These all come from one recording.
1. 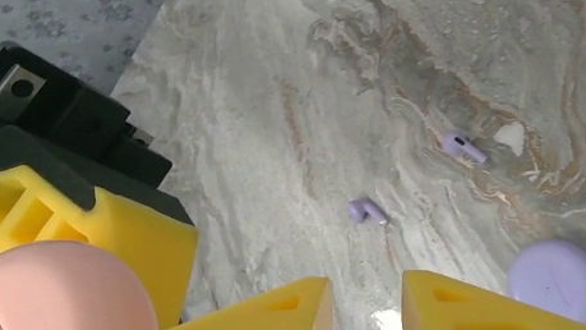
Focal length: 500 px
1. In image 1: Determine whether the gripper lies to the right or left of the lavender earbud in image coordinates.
left
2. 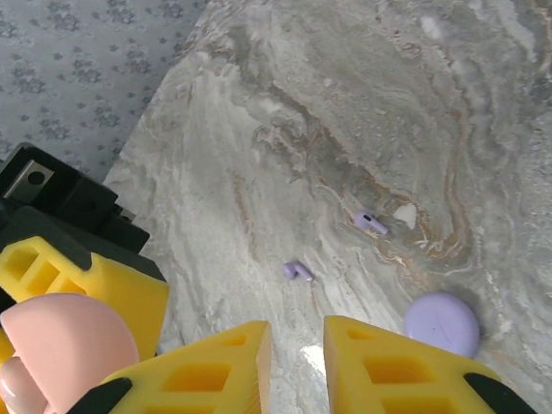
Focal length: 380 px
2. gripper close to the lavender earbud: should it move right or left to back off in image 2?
left
